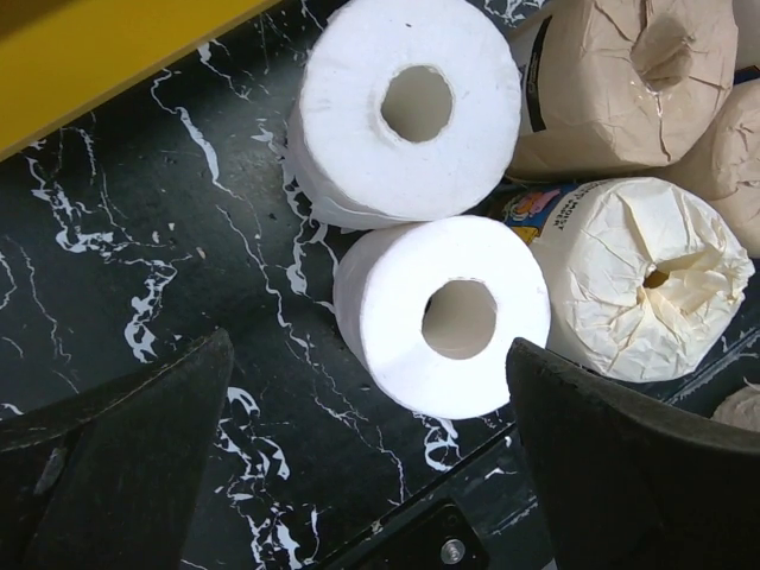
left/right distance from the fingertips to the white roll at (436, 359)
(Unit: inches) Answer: Right: 1.3 in.
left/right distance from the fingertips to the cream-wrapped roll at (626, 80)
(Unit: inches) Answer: Right: 5.0 in.
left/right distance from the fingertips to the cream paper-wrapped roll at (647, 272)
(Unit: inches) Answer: Right: 5.6 in.
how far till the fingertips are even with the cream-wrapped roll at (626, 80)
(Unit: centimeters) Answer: 14.6 cm.
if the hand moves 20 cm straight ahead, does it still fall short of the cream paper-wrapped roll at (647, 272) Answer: No.
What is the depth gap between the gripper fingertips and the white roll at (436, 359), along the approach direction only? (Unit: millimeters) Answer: 42 mm.
